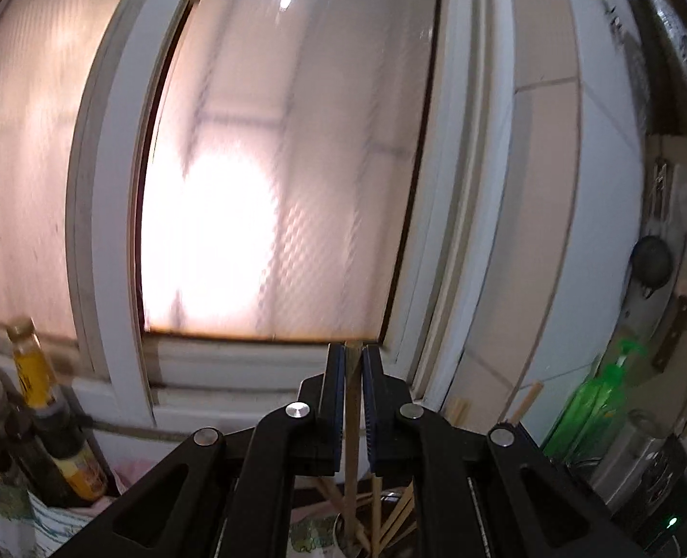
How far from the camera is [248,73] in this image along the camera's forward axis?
257 millimetres

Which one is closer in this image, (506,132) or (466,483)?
(466,483)

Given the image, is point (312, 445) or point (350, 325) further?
point (350, 325)

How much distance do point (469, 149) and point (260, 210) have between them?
25.6 centimetres

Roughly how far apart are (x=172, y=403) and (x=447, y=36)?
567mm

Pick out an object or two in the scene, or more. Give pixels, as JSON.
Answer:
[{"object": "frosted window", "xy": [279, 171]}, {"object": "chopstick", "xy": [351, 436]}]

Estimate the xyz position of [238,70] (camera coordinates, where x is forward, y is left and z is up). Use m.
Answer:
(0.252, 0.117, 0.229)

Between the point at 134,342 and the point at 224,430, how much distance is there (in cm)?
14.0

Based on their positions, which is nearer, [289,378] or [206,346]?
[206,346]

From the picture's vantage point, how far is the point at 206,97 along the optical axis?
0.25m

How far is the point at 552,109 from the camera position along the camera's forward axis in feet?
0.71

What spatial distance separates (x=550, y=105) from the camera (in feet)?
0.71

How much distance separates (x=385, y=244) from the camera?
37.0 centimetres

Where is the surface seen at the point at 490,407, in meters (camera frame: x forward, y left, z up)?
(0.286, -0.167, -0.148)

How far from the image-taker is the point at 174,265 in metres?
0.30

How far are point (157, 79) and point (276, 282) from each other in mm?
255

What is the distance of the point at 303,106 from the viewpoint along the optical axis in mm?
288

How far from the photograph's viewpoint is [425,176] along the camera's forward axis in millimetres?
339
